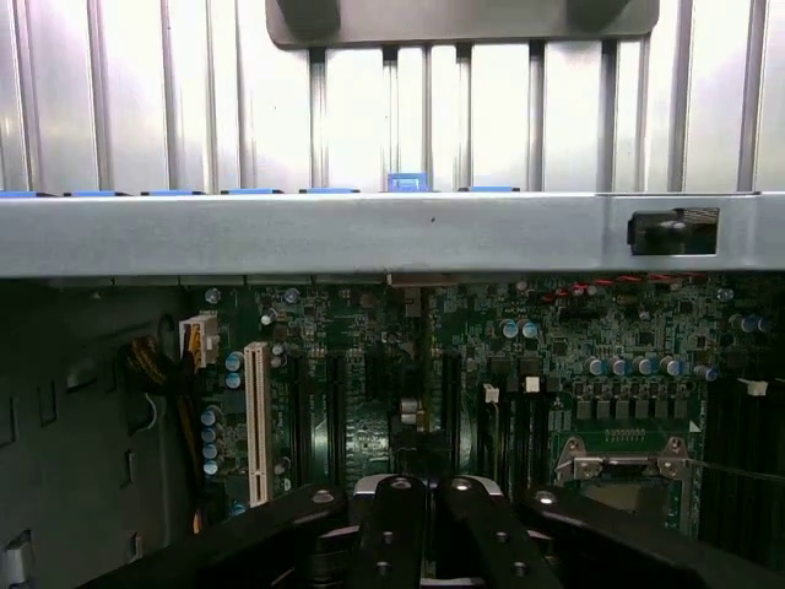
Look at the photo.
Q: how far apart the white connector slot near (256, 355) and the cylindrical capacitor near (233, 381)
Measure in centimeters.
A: 2.2
